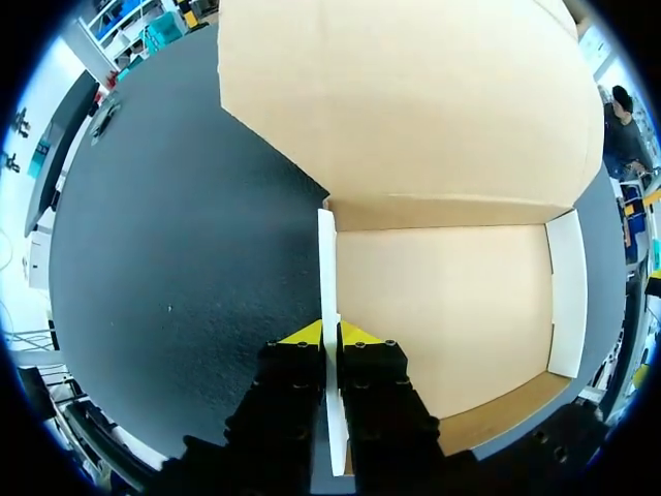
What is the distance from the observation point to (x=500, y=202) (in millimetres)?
98

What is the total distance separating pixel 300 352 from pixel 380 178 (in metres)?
0.080

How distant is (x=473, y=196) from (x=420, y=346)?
0.088 m

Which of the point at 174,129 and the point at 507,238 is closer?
the point at 507,238

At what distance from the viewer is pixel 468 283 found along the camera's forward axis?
0.110 metres

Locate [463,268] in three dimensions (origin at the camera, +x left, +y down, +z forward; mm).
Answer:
(-77, 15, 111)

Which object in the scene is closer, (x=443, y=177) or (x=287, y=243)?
(x=443, y=177)

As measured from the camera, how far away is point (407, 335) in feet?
0.356

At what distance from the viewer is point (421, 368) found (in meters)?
0.104

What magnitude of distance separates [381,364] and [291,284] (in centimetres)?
6.9

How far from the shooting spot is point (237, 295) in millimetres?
120

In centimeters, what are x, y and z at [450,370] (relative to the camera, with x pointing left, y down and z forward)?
(-7.2, 7.8, 10.2)

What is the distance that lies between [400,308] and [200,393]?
14.8cm

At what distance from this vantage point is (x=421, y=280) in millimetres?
112

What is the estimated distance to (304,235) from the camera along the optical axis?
125 millimetres

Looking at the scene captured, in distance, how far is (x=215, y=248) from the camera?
125 mm

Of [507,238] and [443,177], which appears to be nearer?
[443,177]

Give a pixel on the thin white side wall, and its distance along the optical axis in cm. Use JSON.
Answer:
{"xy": [327, 259], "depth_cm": 10.0}
